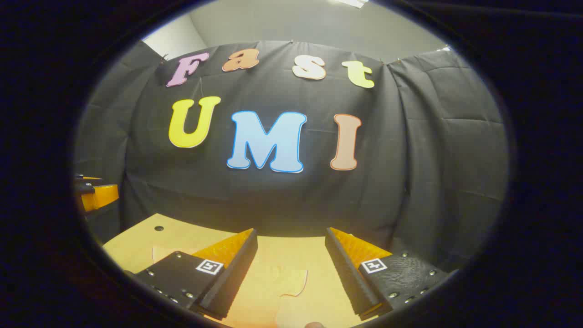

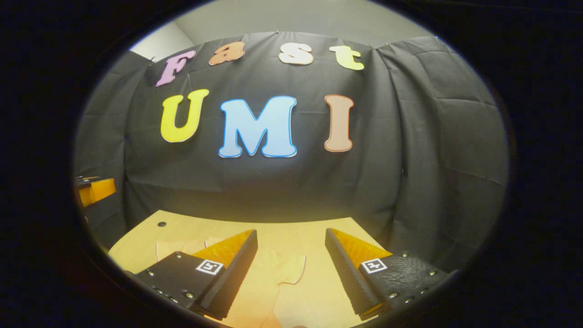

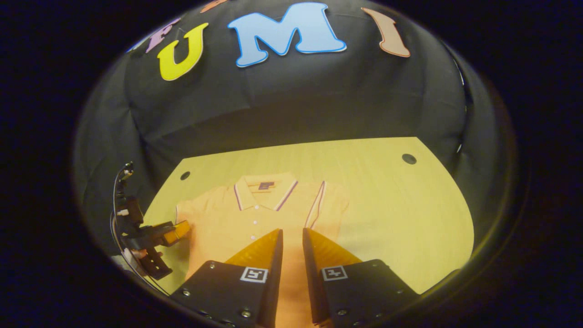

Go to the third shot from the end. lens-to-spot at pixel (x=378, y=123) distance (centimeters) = 79.0
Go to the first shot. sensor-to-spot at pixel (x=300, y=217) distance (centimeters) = 73.4
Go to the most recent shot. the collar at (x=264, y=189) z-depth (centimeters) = 40.3
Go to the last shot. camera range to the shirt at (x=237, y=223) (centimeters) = 32.2
